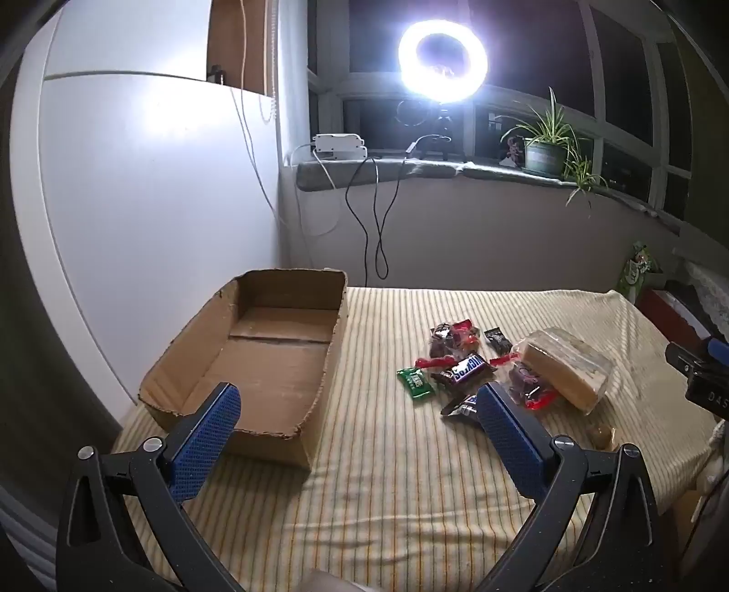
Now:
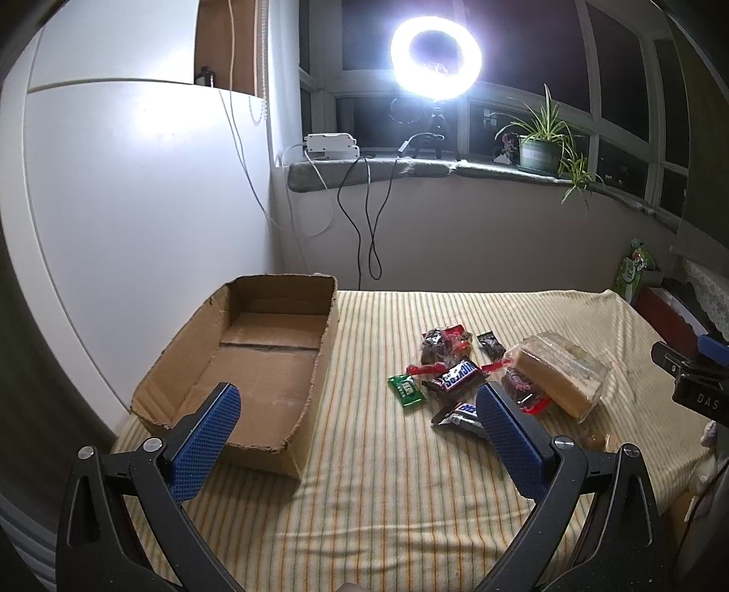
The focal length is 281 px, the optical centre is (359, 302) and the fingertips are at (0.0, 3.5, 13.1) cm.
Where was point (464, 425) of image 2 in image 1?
[474, 416]
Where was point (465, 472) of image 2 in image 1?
[475, 463]
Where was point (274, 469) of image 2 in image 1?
[283, 459]
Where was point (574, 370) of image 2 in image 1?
[580, 364]
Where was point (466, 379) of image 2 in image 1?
[474, 372]
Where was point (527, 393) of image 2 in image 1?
[535, 385]
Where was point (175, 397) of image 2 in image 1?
[183, 388]
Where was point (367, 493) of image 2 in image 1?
[378, 483]
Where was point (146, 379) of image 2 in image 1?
[154, 369]
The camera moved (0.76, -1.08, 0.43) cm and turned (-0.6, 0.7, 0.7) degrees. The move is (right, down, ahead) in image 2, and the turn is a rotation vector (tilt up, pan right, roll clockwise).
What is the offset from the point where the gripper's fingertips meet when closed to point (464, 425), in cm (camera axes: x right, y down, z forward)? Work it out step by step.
Same point in image 1: (474, 416)
Lens distortion: too large to triangulate
Depth ~ 22.4 cm
Right of the camera ~ 9.5 cm
Down from the camera ~ 11.1 cm
From the fingertips = (right, down, depth) - fingertips = (9.5, 11.1, 22.4) - (0.0, 3.5, 13.1) = (9.5, 7.6, 9.3) cm
Is that point where the fingertips would close? no
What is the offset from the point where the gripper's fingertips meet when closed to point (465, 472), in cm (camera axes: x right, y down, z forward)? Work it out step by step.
Same point in image 1: (475, 463)
Lens distortion: too large to triangulate
Depth ~ 19.6 cm
Right of the camera ~ 9.1 cm
Down from the camera ~ 14.6 cm
From the fingertips = (right, down, depth) - fingertips = (9.1, 14.6, 19.6) - (0.0, 3.5, 13.1) = (9.1, 11.1, 6.5) cm
Is that point where the fingertips would close? no
